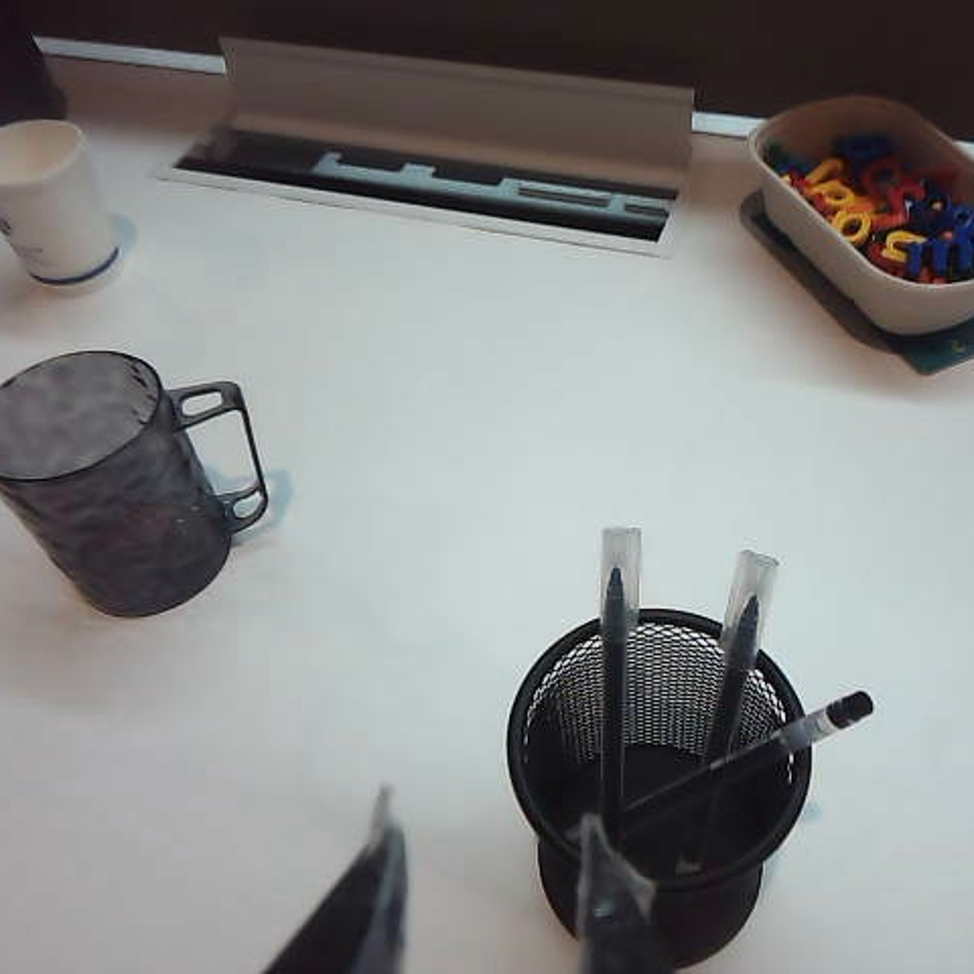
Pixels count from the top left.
Measured sideways from the fingers, the position of the pen container at (x=676, y=660) is 4 cm to the right.
Only counting the approach direction, the pen container at (x=676, y=660) is forward of the fingertip plane by 18 cm.
